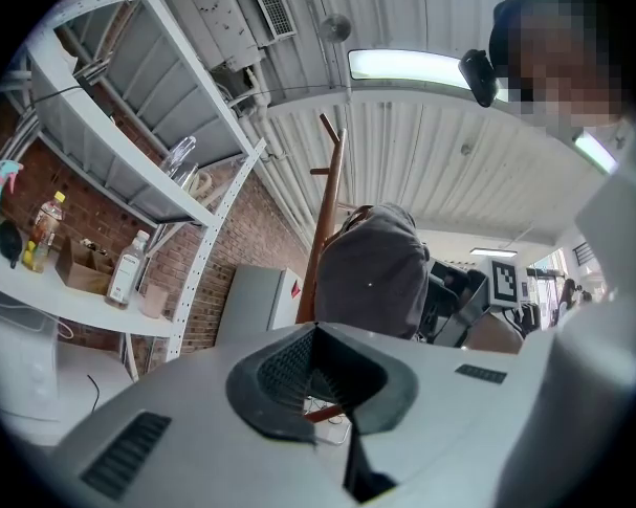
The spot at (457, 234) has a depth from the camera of 223.1 cm.
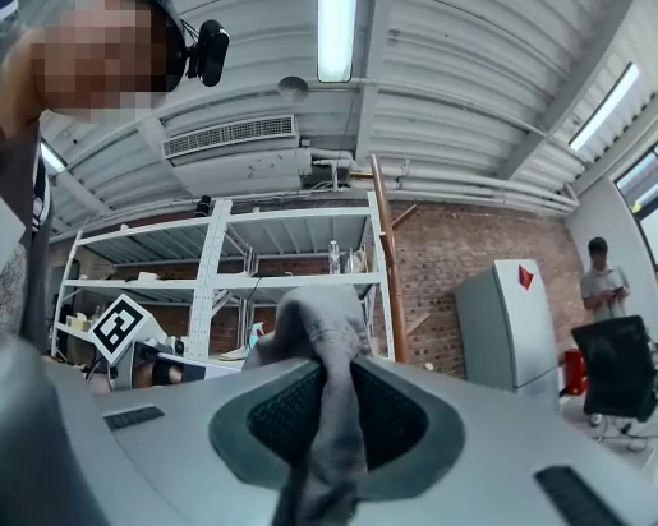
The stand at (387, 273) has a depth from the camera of 46.8 cm.
